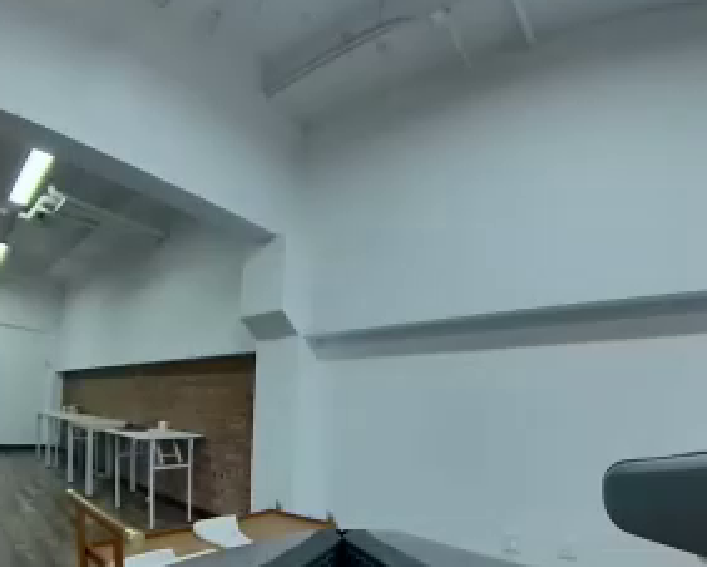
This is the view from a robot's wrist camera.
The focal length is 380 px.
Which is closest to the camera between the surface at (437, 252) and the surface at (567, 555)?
The surface at (567, 555).

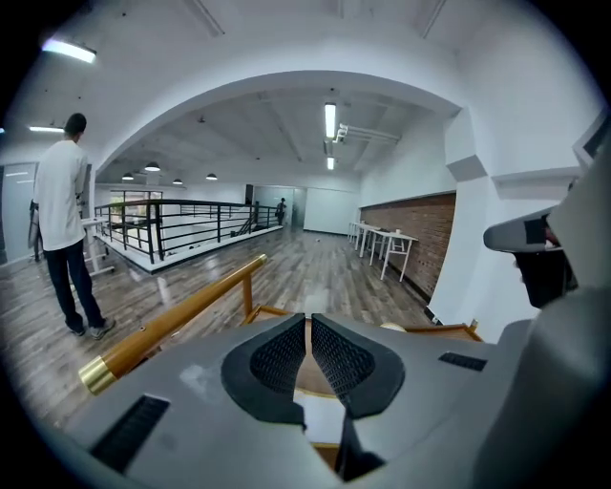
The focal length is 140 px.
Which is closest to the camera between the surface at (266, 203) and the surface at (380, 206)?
The surface at (380, 206).

